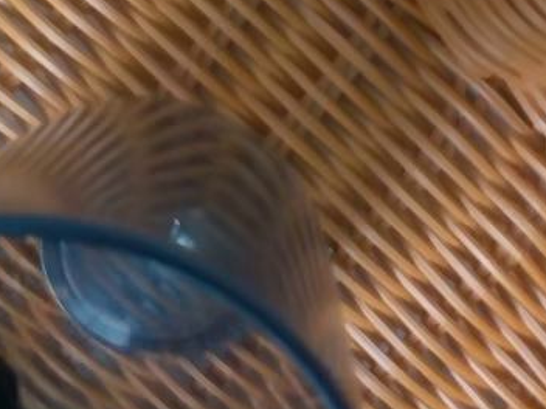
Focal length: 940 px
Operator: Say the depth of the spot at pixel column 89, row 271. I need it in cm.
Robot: 18.9 centimeters.
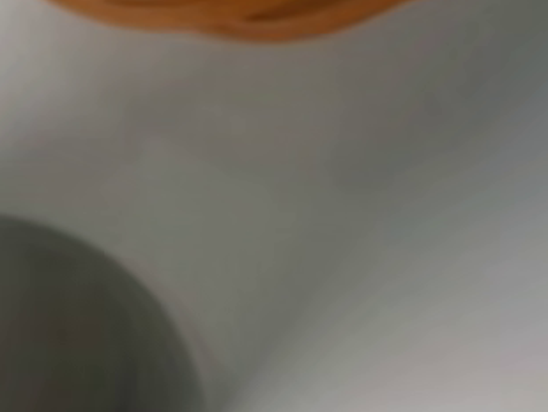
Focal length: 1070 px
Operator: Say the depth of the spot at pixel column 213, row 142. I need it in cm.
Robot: 15.6 centimeters.
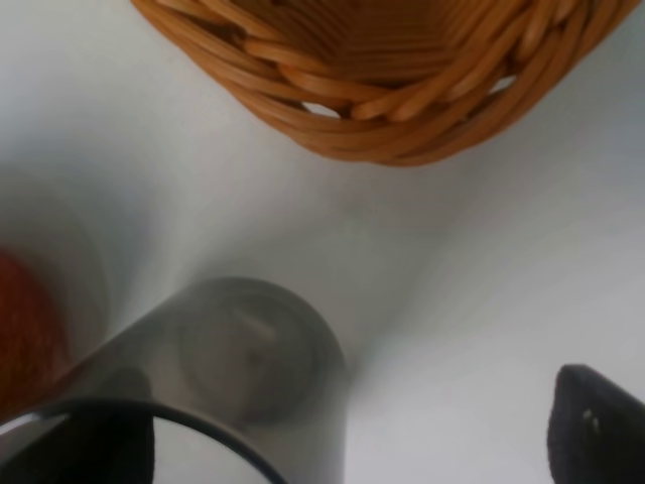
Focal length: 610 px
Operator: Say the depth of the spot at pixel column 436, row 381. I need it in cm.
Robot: 18.7 centimeters.
